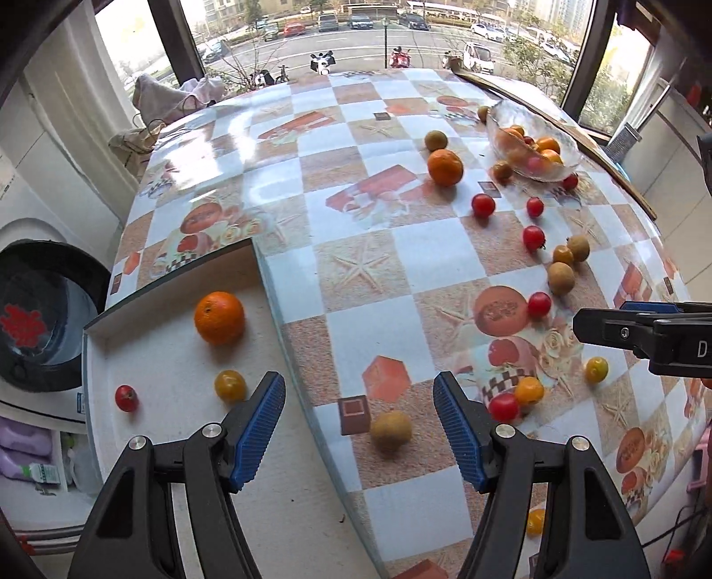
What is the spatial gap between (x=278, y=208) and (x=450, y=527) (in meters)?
0.301

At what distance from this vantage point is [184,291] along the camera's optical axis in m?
0.199

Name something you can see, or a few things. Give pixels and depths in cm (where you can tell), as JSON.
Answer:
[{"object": "white tray", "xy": [168, 356], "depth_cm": 18.6}, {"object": "washing machine", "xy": [40, 320]}, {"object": "brown longan", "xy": [390, 430], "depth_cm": 14.6}, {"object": "red tomato", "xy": [127, 398]}, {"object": "yellow tomato", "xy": [231, 385], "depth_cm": 15.9}]

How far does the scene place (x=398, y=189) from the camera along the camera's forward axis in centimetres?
24.5

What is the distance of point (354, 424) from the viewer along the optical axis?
0.168 metres

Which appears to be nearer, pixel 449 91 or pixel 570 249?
pixel 570 249

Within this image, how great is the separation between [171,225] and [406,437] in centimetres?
30.9

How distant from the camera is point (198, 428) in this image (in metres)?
0.163

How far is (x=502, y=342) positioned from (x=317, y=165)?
0.245m

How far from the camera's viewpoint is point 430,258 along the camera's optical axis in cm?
21.3

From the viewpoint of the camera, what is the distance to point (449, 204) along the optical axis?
0.235 metres

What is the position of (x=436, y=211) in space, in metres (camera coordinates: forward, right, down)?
(0.232, 0.070, -0.084)

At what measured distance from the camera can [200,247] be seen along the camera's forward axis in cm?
23.1

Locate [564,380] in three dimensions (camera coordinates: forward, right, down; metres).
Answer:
(0.167, 0.164, 0.060)

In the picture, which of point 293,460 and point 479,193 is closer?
point 293,460

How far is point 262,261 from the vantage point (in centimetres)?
19.0

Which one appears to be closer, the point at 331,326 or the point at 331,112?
the point at 331,326

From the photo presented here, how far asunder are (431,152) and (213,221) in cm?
24.7
